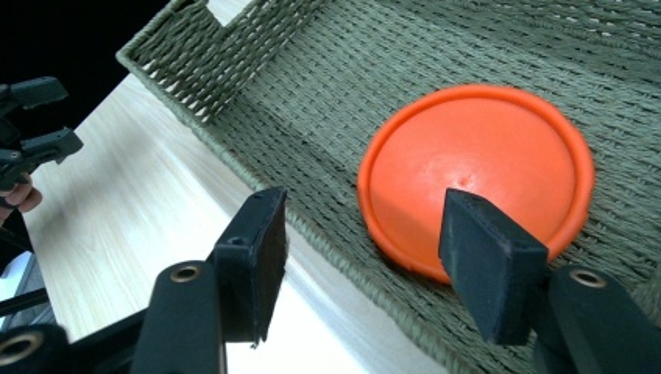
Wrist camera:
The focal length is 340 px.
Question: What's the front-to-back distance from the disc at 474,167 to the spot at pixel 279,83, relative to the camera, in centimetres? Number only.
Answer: 12.8

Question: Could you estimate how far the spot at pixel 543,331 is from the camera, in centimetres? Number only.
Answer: 6.7

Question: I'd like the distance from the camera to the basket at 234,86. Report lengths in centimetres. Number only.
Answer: 37.7

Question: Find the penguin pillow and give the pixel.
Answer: not found

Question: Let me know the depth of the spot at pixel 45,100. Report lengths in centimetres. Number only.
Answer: 36.3

